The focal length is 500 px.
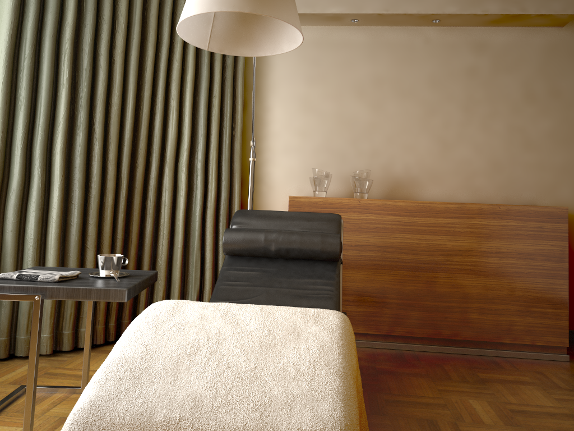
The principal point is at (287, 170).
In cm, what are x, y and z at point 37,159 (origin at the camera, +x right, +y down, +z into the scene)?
(-129, -6, 256)

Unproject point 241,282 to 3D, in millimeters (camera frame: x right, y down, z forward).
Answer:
(-208, 505, 2251)

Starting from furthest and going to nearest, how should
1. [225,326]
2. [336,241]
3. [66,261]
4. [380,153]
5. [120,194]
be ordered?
[380,153] → [120,194] → [66,261] → [336,241] → [225,326]

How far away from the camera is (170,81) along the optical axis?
313 centimetres

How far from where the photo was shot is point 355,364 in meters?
1.22

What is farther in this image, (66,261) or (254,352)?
(66,261)

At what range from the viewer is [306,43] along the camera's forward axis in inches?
143

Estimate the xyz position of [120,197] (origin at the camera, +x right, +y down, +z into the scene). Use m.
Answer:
(-0.97, 0.16, 2.88)

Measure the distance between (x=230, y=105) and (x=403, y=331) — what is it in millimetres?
1817

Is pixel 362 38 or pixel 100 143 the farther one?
pixel 362 38

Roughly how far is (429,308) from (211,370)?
6.98 ft

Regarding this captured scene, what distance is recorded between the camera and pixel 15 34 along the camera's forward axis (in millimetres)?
2541

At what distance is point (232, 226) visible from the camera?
8.27 ft

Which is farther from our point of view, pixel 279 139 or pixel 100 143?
pixel 279 139

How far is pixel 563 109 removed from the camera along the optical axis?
3.42 m

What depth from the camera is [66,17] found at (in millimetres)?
2690

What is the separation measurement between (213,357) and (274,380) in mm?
167

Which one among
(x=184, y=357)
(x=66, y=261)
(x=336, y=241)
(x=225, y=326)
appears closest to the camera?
(x=184, y=357)

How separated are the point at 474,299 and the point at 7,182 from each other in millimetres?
2679

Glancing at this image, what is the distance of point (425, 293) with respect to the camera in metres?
2.98

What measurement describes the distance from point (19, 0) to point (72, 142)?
2.51 ft

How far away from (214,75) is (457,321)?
217cm

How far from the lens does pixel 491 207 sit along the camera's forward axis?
118 inches
